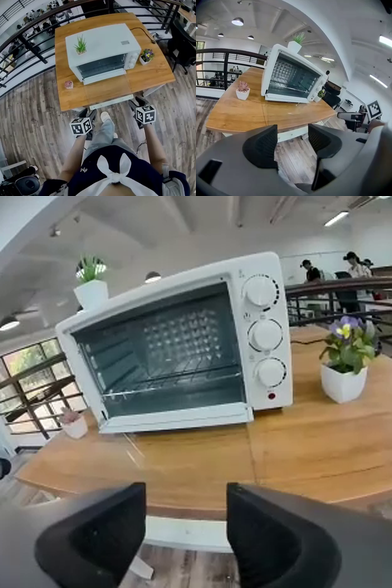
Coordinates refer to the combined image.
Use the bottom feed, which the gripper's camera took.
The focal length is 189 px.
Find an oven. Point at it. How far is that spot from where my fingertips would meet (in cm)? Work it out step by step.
Where the fingertips would meet: at (173, 481), depth ≈ 10.7 cm
Oven: at (175, 356), depth ≈ 57.6 cm
Forward = object depth - fingertip depth = 57.6 - 10.7 = 46.9 cm
Right of the fingertips ≈ -2.4 cm
Down from the fingertips ≈ -16.4 cm
Distance = √(forward² + right² + down²) = √(46.9² + (-2.4)² + (-16.4)²) = 49.7 cm
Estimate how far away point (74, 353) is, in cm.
36.1
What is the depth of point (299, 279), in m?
4.561
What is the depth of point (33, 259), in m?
2.879
